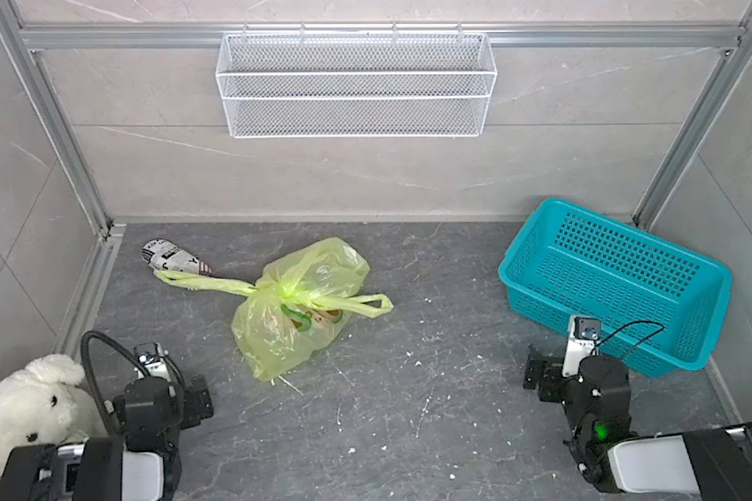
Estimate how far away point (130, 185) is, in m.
1.20
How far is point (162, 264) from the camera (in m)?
1.12
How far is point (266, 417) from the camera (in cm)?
94.8
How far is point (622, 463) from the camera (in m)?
0.67
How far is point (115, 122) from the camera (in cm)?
108.2
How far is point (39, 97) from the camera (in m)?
1.00
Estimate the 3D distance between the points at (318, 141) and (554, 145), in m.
0.46
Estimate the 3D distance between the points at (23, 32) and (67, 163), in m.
0.26
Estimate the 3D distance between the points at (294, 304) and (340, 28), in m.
0.46
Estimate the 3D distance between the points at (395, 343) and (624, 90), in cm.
62.0
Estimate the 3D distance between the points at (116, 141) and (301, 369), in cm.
57.5
